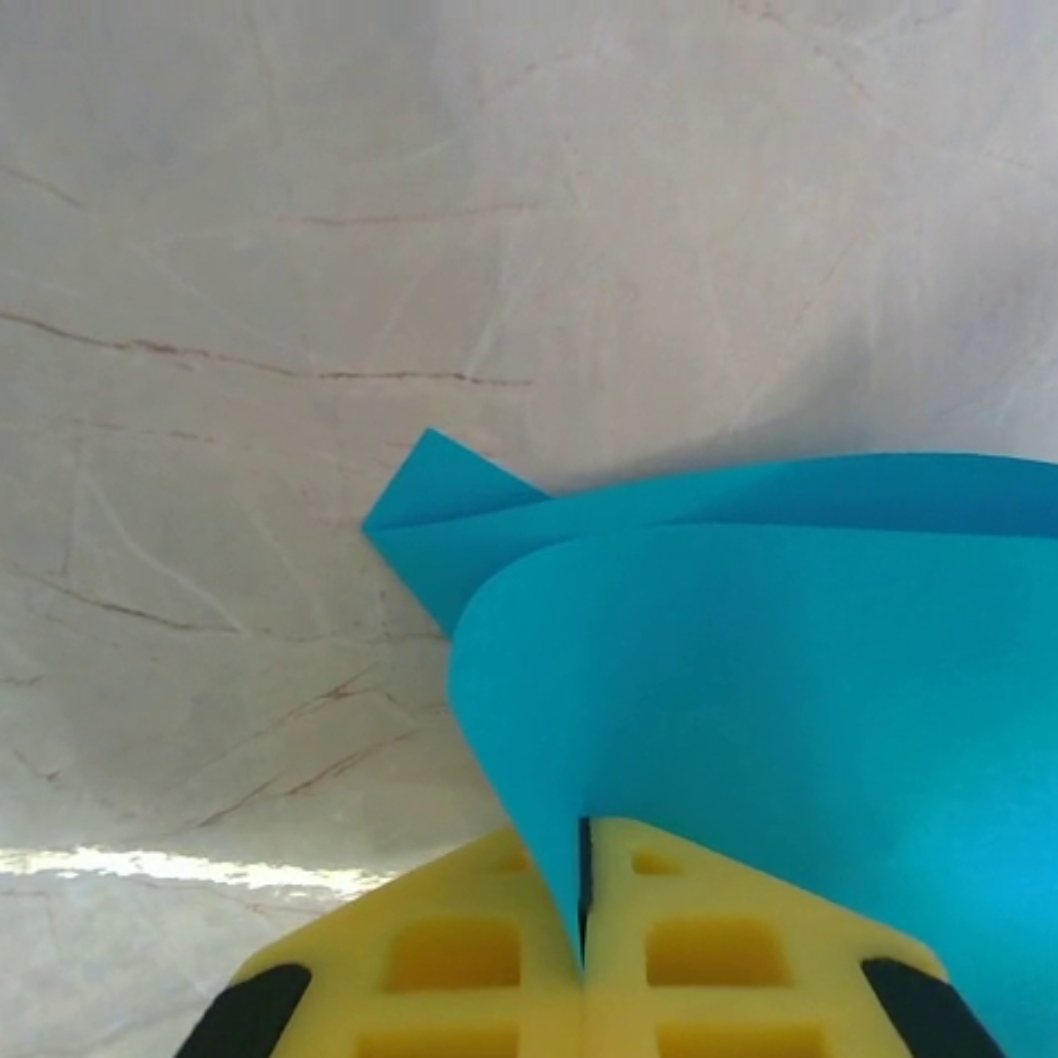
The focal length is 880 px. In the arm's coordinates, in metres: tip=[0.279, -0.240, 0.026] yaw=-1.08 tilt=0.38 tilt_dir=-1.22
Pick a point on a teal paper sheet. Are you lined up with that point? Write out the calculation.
Teal paper sheet: at (950, 690)
Where the gripper would land: (550, 804)
Error right in the picture ≈ 0.038 m
Error up in the picture ≈ 0.018 m
Picture right, in the arm's axes = (cos(yaw), sin(yaw)) = (cos(-1.08), sin(-1.08)) = (0.471, -0.882)
Picture up, in the arm's axes = (-sin(yaw), cos(yaw)) = (0.882, 0.471)
Move = error right × picture right + error up × picture up = 0.038 × (0.471, -0.882) + 0.018 × (0.882, 0.471) = (0.034, -0.025) m
Goal = tip + move = (0.279, -0.240) + (0.034, -0.025) = (0.313, -0.265) m
Length of the move = √(0.034² + (-0.025)²) = 0.042 m
Lined up (within 0.02 m)? 0.042 ≥ 0.02, so no
